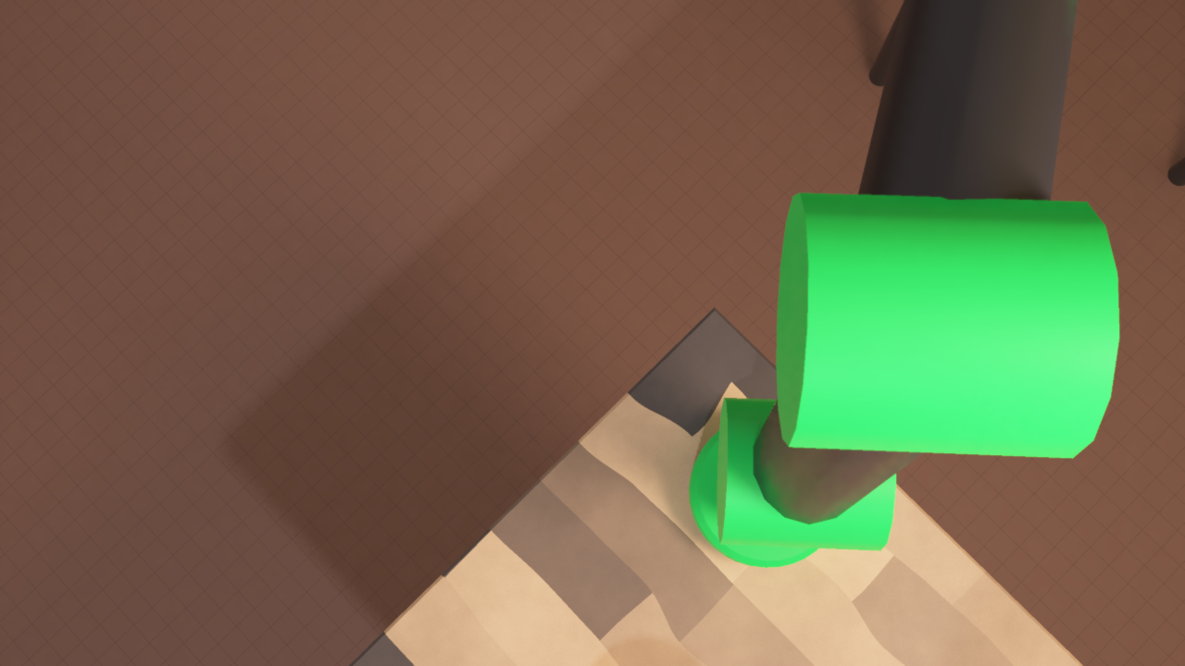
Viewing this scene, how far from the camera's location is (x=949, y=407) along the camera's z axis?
0.306 m

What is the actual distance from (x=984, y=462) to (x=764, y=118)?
49.3 cm

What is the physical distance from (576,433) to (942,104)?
3.743ft

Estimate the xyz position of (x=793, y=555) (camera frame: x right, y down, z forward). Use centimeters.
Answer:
(11.8, 13.1, 72.0)

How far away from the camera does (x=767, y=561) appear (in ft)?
2.362

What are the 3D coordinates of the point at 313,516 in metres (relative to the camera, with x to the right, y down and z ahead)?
(-0.331, 0.218, 1.455)

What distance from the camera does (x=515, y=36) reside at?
1.555m

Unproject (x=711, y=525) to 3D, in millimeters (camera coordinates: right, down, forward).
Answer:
(70, 114, 725)

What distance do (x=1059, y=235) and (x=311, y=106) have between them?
4.437 ft

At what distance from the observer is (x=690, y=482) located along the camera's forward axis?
0.751 m

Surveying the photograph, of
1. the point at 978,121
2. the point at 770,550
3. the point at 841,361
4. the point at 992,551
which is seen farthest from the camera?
the point at 992,551

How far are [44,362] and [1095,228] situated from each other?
1.434 metres

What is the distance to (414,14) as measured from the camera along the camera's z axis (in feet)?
5.134

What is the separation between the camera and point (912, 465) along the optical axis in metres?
1.442

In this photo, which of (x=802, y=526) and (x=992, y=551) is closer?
(x=802, y=526)

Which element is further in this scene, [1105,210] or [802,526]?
[1105,210]

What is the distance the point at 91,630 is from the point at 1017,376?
1.375 meters

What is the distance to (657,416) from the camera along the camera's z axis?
2.534 feet

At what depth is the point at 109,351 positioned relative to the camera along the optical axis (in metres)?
1.499

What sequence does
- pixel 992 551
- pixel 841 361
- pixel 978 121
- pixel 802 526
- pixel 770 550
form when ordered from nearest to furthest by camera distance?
pixel 841 361 < pixel 978 121 < pixel 802 526 < pixel 770 550 < pixel 992 551

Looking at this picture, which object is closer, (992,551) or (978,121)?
(978,121)

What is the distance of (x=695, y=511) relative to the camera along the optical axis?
73.0 cm

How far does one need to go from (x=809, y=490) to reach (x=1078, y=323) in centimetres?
18.9
